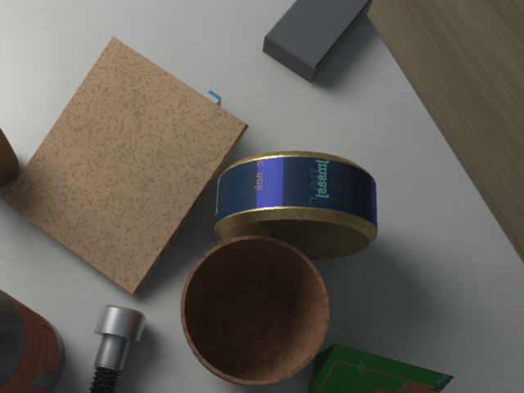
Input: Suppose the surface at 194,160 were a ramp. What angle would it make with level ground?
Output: Around 20°
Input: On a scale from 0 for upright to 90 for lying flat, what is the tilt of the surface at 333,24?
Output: Around 90°
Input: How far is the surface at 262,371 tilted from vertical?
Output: Around 19°
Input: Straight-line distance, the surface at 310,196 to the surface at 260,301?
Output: Around 8.8 cm
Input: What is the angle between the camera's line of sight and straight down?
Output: Around 21°
